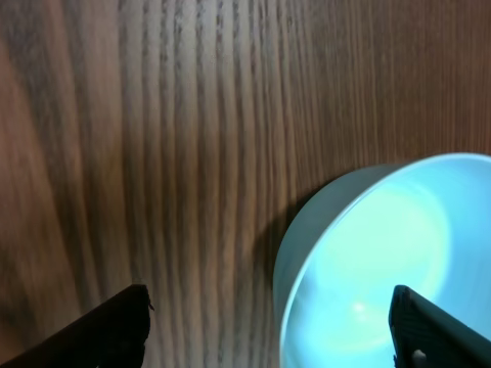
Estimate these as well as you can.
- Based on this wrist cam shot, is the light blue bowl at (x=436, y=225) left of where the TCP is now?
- no
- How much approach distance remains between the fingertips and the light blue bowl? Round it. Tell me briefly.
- 7 cm ahead.
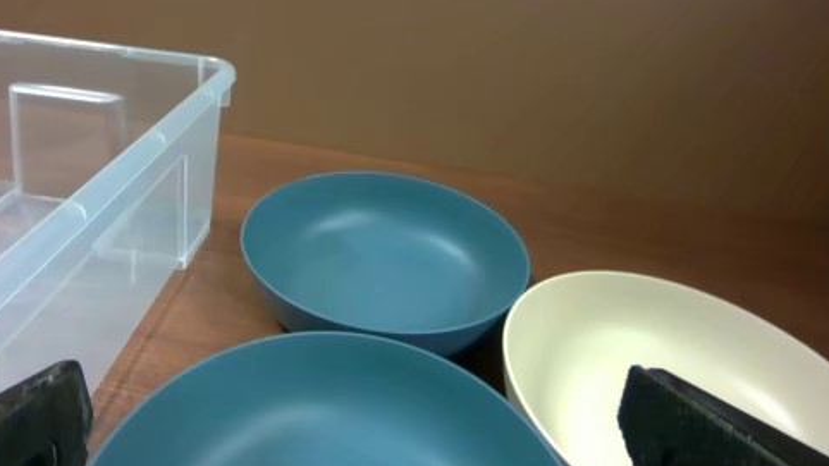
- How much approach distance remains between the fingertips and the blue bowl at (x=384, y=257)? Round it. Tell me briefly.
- 32 cm ahead.
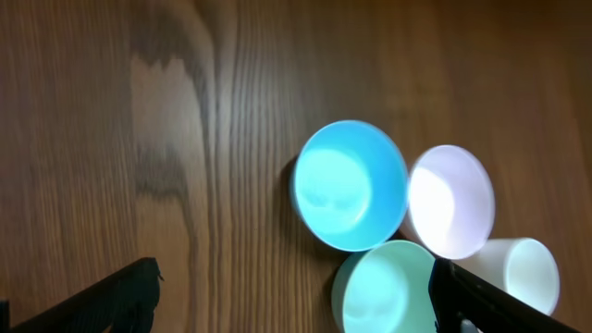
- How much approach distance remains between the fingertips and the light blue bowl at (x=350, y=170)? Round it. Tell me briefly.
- 22 cm ahead.
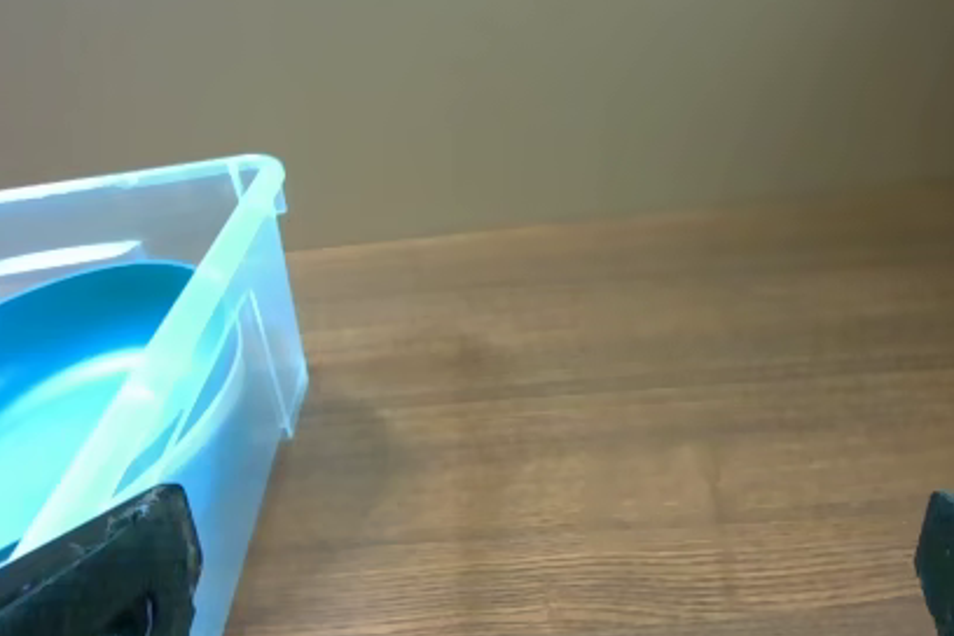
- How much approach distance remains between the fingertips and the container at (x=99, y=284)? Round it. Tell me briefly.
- 30 cm ahead.
